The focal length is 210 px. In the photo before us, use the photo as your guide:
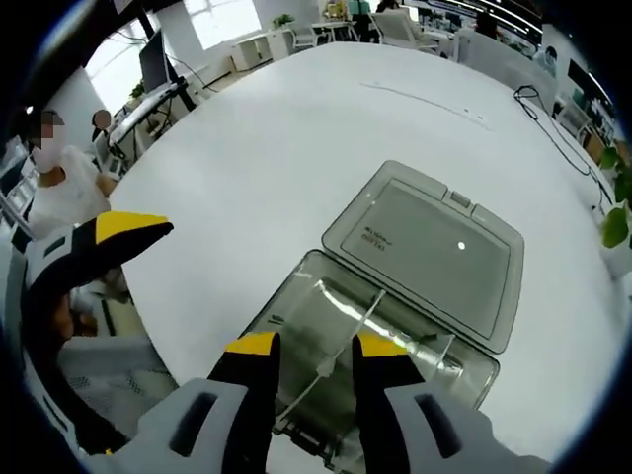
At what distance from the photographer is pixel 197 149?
0.323 m

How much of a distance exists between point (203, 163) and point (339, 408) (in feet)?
1.211

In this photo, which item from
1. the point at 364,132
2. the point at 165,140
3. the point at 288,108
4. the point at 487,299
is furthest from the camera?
the point at 165,140

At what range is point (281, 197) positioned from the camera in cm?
22.5

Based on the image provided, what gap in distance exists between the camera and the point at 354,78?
14.36 inches

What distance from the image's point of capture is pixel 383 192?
0.573 feet

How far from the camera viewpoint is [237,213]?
0.226 meters

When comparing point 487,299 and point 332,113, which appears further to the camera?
point 332,113

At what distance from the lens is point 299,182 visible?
0.231m

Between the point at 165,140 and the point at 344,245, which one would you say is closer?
the point at 344,245

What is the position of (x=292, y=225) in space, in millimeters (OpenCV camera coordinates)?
(-23, -16, 205)

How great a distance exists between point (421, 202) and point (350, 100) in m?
0.265

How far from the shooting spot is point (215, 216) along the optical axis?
231 millimetres

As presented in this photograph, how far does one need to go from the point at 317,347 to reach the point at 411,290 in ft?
0.271

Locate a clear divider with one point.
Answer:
(374, 307)

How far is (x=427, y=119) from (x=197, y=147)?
413 millimetres

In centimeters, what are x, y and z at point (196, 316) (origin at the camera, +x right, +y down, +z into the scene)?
(-12.2, 7.6, 17.7)

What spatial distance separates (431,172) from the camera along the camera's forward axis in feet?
0.686
